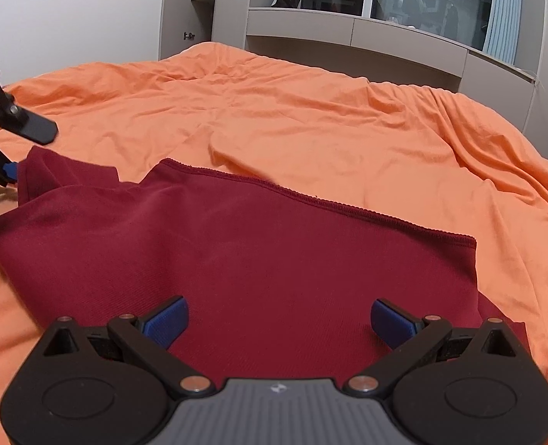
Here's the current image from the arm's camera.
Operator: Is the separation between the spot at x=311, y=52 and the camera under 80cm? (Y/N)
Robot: N.
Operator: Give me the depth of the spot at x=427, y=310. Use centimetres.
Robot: I'd estimate 19.9cm.
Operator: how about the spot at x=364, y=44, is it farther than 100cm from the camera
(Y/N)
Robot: Y.
